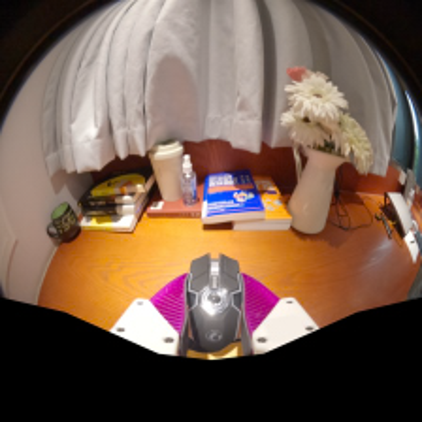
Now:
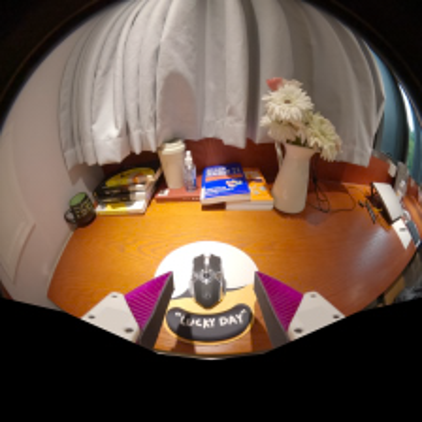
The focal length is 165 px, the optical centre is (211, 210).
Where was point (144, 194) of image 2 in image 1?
[132, 208]
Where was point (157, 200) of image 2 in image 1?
[149, 215]
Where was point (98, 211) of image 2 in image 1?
[83, 226]
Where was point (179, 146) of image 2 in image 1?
[176, 148]
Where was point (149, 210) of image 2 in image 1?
[139, 227]
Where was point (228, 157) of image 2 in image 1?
[235, 163]
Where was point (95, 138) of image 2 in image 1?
[73, 140]
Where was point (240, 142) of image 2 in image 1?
[254, 144]
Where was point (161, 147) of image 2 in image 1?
[152, 151]
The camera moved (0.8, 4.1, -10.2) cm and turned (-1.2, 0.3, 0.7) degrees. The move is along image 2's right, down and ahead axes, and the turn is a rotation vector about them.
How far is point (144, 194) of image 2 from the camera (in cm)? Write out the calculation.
In image 1: (132, 208)
Lens distortion: too large to triangulate
Depth by eye ≈ 50.5 cm
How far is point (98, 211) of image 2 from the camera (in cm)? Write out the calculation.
In image 1: (83, 226)
Lens distortion: too large to triangulate
Depth by eye ≈ 50.1 cm
